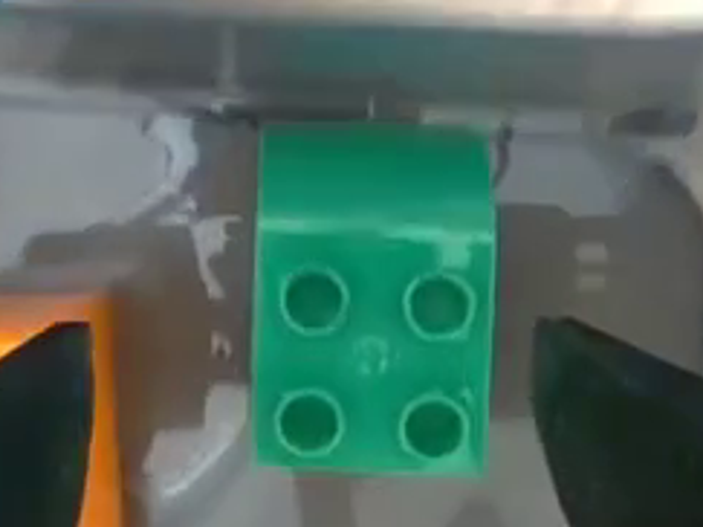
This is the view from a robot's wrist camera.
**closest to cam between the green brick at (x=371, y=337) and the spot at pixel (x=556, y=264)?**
The green brick at (x=371, y=337).

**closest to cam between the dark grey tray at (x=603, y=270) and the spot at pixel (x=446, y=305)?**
The spot at pixel (x=446, y=305).

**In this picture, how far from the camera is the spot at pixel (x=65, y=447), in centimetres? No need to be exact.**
9 cm.

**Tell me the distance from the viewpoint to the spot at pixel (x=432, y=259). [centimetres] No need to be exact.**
12 cm.

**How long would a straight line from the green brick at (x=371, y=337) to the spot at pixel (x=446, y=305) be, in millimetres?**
10 mm.

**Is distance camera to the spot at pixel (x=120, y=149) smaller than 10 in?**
Yes.

